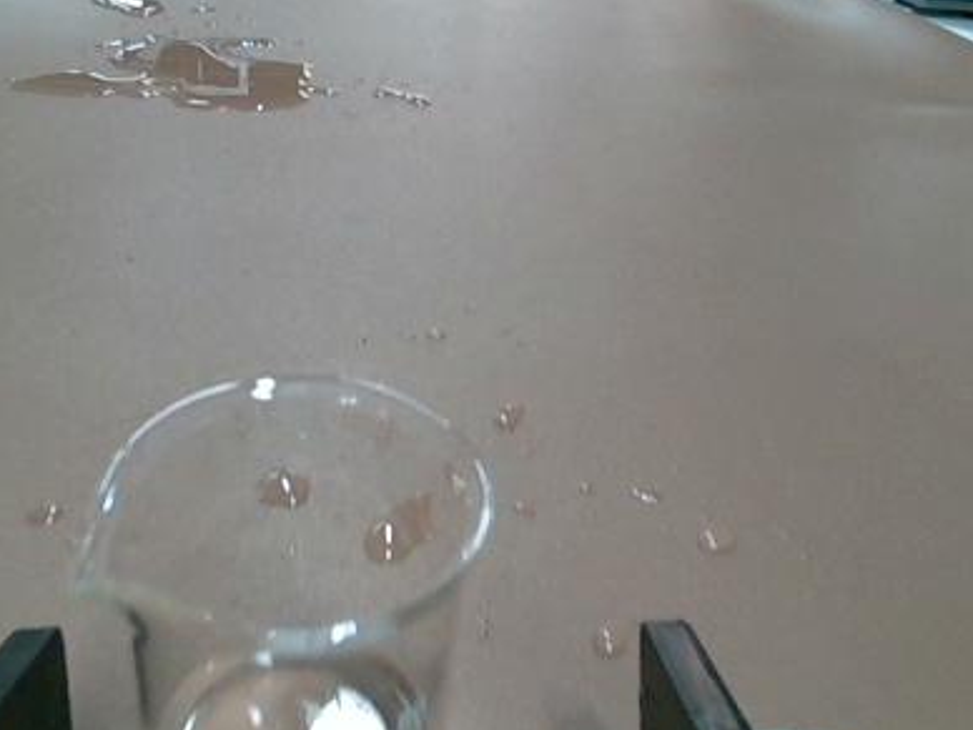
Question: On which side of the cup does the gripper appear in the picture, right or left? Answer in JSON.
Answer: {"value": "right"}

Question: If the fingertips moved straight toward the brown spill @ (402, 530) and could travel 3 inches, would they reach it? Answer in JSON.
Answer: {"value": true}

Question: If the gripper were moved 3 inches forward, would its fingertips stop short of the cup? Answer in JSON.
Answer: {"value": false}

